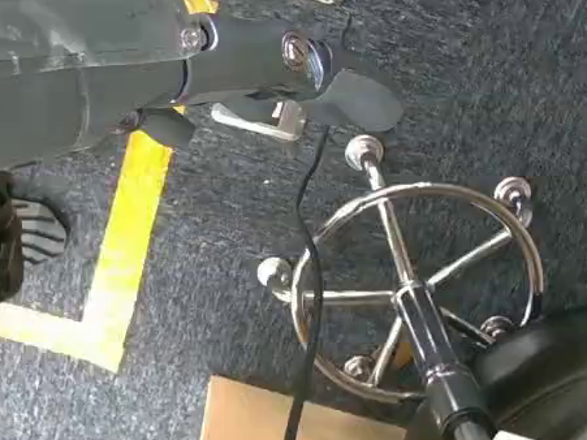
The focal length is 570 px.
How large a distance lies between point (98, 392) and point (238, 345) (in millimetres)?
242

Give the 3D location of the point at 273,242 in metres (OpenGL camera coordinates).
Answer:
(-0.028, -0.032, -0.796)

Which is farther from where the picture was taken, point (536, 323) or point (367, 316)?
point (367, 316)

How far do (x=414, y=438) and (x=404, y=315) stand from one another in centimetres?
16.4

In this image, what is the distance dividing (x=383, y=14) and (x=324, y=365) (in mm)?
454

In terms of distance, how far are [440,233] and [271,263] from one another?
24.0 centimetres

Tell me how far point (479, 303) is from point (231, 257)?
370 mm

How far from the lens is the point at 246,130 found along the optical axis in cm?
73.7

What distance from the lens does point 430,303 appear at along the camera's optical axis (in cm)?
69.5

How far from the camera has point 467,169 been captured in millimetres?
766

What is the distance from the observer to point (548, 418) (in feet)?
2.383

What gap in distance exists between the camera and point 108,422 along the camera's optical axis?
2.952ft

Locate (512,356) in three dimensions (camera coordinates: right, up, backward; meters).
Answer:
(0.250, -0.156, -0.663)

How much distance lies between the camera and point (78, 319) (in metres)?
0.827

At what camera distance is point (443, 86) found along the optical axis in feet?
2.380

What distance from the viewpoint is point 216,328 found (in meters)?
0.844

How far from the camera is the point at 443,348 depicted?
0.619 meters

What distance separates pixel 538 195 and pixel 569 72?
0.537 feet

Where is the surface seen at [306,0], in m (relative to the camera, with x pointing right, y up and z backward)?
(0.015, 0.264, -0.681)
